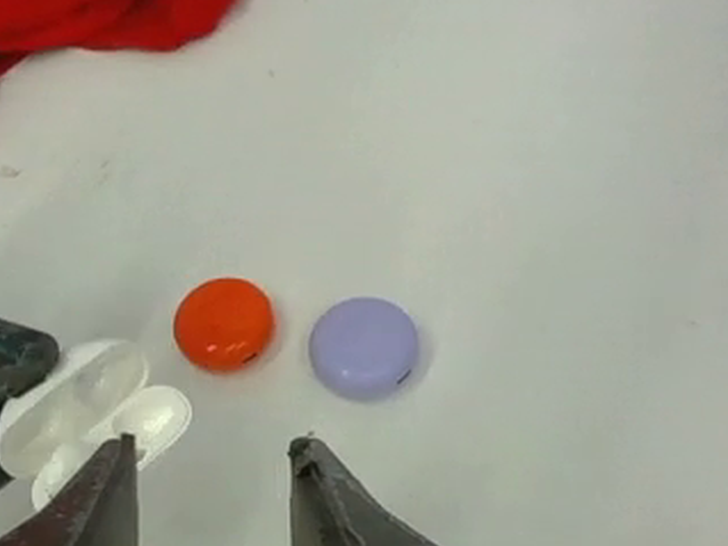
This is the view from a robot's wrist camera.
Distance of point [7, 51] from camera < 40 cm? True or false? False.
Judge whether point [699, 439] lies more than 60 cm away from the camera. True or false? False.
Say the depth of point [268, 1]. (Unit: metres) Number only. 0.590
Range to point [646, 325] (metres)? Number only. 0.406
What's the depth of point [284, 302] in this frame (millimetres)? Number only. 435
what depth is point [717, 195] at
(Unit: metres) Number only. 0.446
